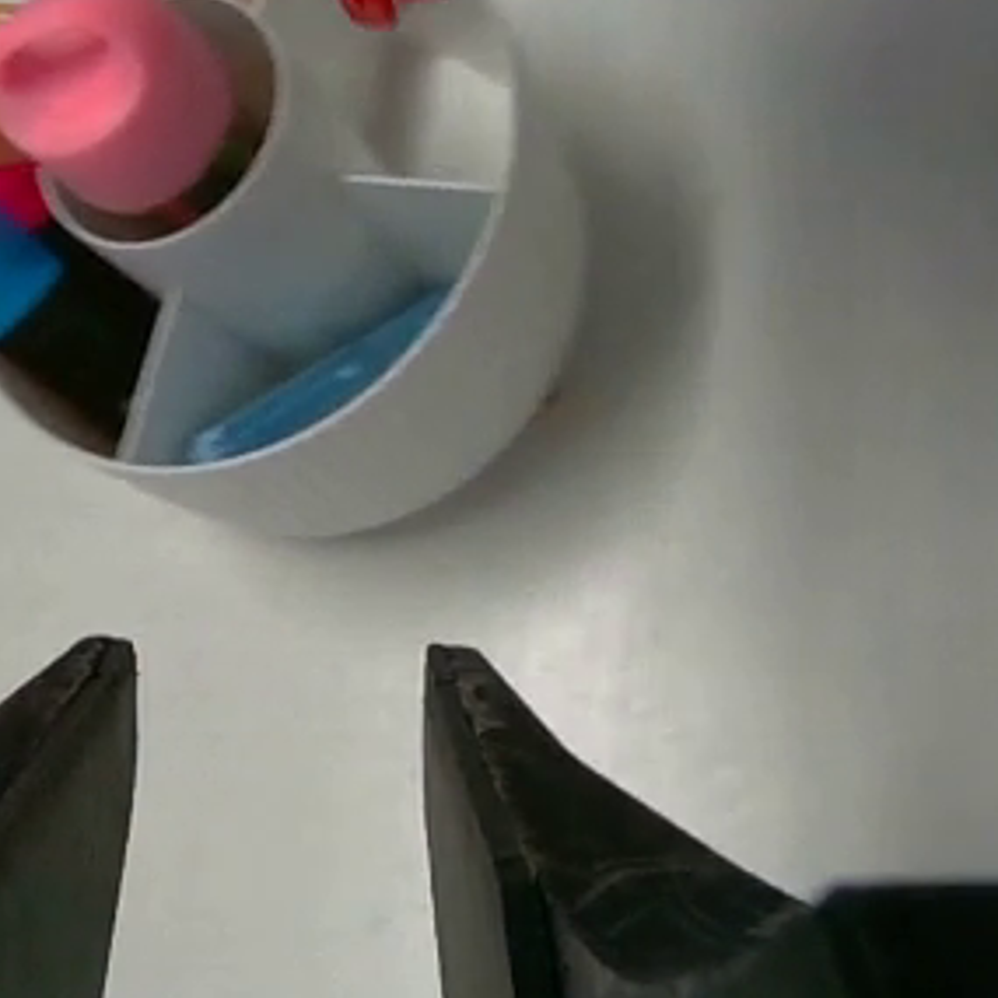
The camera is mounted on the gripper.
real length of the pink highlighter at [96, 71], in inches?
2.3 in
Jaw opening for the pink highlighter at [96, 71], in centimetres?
4.0 cm
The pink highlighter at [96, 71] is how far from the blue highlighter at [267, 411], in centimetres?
8.8 cm
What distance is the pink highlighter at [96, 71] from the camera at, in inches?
10.4 in
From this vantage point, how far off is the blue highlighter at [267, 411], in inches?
12.6 in
